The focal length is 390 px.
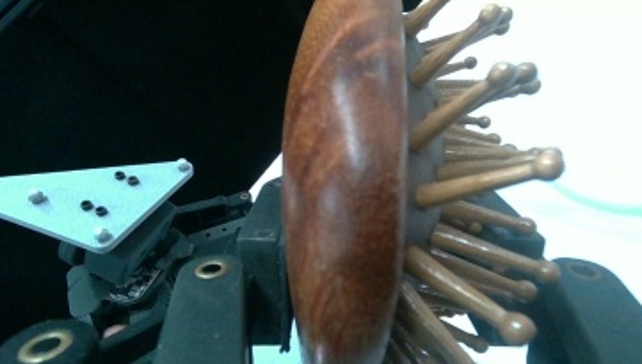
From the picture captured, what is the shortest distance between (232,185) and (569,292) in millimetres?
1290

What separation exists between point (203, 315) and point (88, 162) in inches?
45.86

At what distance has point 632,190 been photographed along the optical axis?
0.759 feet

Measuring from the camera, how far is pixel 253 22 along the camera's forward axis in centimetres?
115.8

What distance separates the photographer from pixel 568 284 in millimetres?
67

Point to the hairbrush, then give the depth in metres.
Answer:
(345, 194), 0.056 metres

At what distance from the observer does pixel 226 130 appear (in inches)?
48.59

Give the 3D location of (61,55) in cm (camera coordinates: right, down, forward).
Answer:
(-61.6, -30.1, 94.0)

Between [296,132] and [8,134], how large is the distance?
3.739 ft

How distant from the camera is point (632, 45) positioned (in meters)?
0.293

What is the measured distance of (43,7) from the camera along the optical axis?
890mm

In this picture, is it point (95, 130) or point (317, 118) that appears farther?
point (95, 130)

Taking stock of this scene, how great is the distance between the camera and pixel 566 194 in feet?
0.848

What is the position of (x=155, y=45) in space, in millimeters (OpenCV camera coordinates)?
(-441, -366, 1051)

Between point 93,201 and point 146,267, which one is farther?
point 146,267

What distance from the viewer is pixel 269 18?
3.858 feet

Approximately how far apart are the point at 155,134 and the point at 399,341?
1175 millimetres

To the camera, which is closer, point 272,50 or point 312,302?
point 312,302
